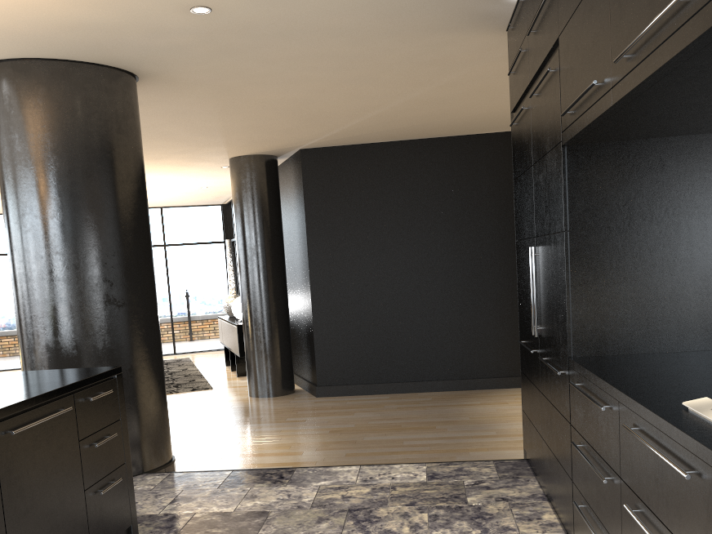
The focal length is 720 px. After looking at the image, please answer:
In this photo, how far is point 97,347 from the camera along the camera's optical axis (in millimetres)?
4312

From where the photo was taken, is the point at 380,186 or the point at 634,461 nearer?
the point at 634,461

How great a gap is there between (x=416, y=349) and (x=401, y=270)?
2.90 ft

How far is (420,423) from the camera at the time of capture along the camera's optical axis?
6365mm

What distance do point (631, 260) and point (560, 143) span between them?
0.53m

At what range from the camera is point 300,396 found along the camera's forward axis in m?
8.12

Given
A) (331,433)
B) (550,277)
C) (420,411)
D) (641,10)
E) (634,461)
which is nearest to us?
(641,10)

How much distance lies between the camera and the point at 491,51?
4764 mm

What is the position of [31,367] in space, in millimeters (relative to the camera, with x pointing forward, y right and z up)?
(4238, -1940, -595)

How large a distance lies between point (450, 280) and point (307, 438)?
8.74 feet

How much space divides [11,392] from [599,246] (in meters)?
2.28

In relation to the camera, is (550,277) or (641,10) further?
(550,277)

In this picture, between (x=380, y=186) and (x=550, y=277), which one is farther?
(x=380, y=186)

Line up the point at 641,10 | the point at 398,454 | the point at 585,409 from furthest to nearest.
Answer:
the point at 398,454 → the point at 585,409 → the point at 641,10

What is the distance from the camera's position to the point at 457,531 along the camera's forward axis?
3.16 metres

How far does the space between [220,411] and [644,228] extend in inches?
222

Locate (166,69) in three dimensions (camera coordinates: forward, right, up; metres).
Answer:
(4.65, -1.18, 1.22)

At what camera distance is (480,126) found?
291 inches

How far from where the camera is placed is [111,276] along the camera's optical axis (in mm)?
4394

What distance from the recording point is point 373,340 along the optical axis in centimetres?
794

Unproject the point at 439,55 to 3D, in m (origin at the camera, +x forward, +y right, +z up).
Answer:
(4.79, 0.53, 1.33)

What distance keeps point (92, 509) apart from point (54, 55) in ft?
8.74

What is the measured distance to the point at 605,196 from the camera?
2.82 m
